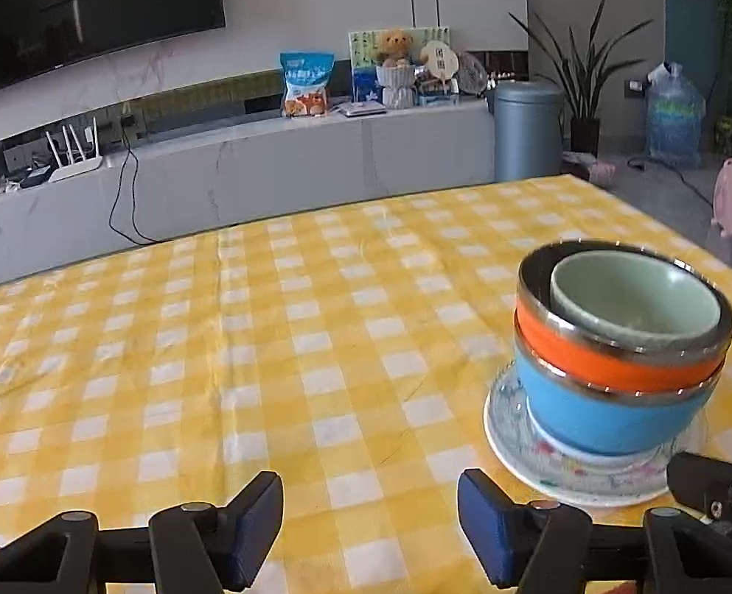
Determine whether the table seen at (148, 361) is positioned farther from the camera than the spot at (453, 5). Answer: no
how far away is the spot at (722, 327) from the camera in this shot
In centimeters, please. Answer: 25.1cm
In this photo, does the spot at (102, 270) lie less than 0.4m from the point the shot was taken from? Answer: no
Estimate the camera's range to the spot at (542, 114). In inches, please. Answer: 67.3in
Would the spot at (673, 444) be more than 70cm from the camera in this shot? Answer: no
